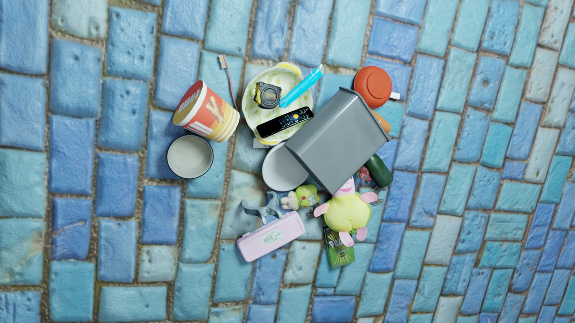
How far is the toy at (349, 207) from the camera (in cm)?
120.7
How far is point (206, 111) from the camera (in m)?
0.956
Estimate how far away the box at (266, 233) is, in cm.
120.0
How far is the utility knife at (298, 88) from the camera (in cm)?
105.7
